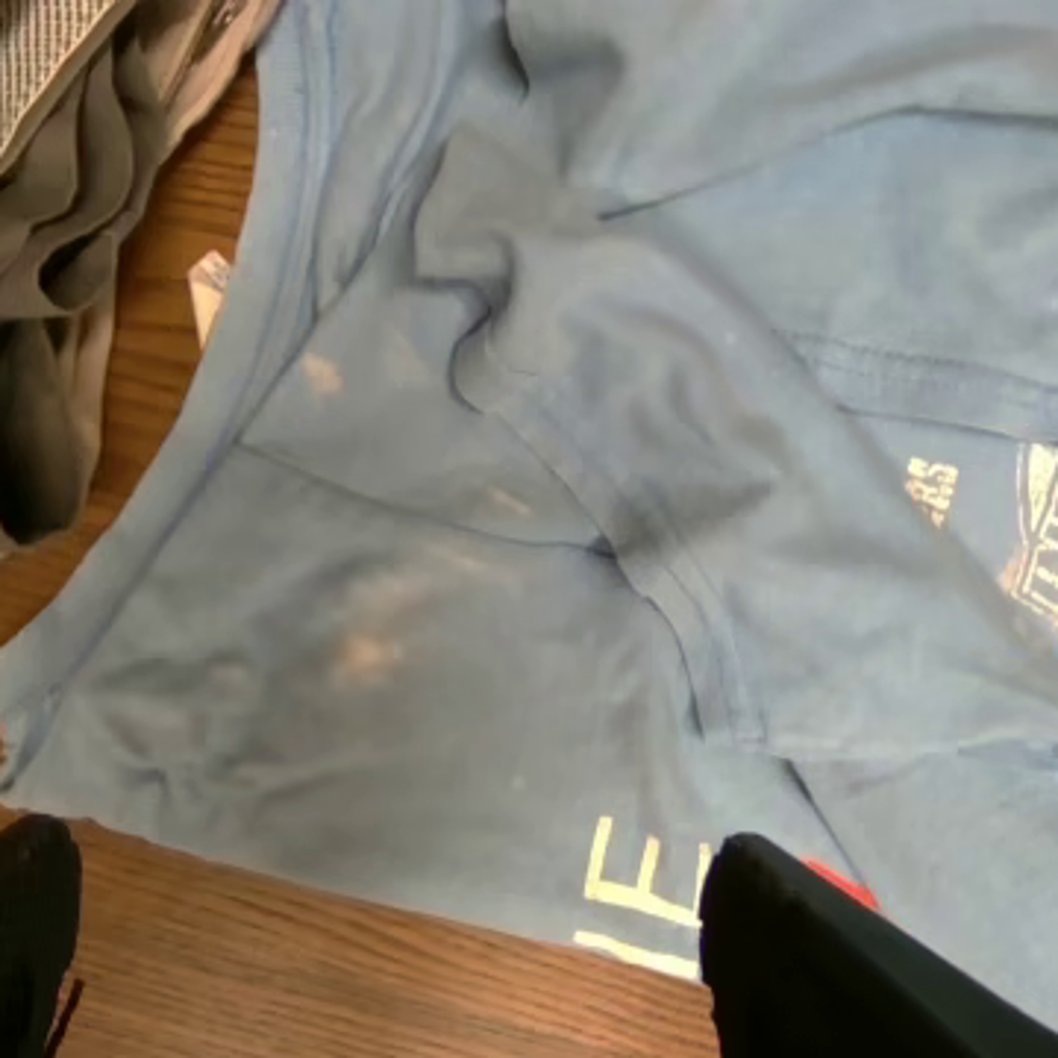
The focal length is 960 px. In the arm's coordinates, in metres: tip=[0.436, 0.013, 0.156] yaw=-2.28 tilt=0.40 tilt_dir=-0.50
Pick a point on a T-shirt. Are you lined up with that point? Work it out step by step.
T-shirt: at (736, 289)
Where the gripper would land: (444, 617)
Error right in the picture ≈ 0.073 m
Error up in the picture ≈ 0.086 m
Picture right, in the arm's axes = (cos(yaw), sin(yaw)) = (cos(-2.28), sin(-2.28)) = (-0.651, -0.759)
Picture up, in the arm's axes = (-sin(yaw), cos(yaw)) = (0.759, -0.651)
Move = error right × picture right + error up × picture up = 0.073 × (-0.651, -0.759) + 0.086 × (0.759, -0.651) = (0.018, -0.111) m
Goal = tip + move = (0.436, 0.013) + (0.018, -0.111) = (0.454, -0.098) m
Distance to move = √(0.018² + (-0.111)²) = 0.112 m
Lined up (within 0.02 m)? 0.112 ≥ 0.02, so no
